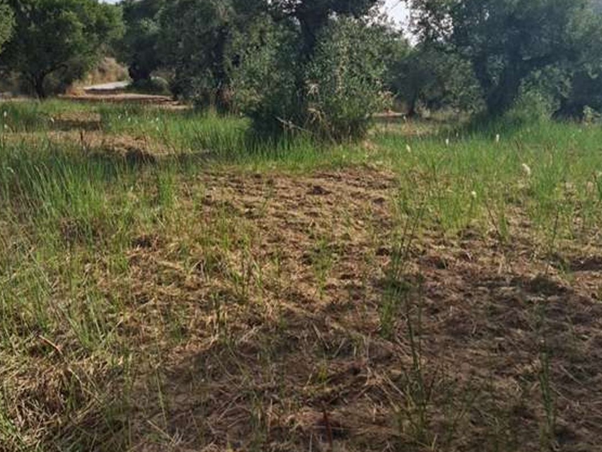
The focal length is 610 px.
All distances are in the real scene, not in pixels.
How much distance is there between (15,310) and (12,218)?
55.9 inches

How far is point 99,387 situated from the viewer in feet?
7.56

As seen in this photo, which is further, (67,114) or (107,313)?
(67,114)

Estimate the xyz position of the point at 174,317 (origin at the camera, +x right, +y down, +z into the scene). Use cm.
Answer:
(-59, 43, 280)

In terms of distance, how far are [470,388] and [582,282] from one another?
47.9 inches

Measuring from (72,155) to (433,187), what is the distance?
11.5 ft

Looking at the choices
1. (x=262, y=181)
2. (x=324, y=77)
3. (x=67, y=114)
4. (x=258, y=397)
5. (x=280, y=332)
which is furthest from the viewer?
(x=67, y=114)

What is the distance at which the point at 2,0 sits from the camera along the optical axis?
21.5m

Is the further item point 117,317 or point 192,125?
point 192,125

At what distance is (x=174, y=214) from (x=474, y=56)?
50.9ft

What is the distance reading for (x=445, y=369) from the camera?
87.8 inches

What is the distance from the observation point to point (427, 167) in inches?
220

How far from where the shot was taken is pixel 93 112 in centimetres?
1304

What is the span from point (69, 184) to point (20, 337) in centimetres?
187

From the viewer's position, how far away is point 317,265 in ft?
10.9

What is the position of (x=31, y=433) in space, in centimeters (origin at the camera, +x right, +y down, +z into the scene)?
(-96, 74, 214)

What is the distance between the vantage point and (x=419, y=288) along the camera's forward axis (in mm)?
2966

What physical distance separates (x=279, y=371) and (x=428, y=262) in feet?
4.35

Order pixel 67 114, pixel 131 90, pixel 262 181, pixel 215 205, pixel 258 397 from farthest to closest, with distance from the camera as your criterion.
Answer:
pixel 131 90 > pixel 67 114 > pixel 262 181 > pixel 215 205 > pixel 258 397

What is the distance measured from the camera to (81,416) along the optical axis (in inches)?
85.2

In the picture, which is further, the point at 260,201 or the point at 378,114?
the point at 378,114

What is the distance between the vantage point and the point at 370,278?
315cm

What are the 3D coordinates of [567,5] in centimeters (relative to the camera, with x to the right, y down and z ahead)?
(732, -606, 1690)
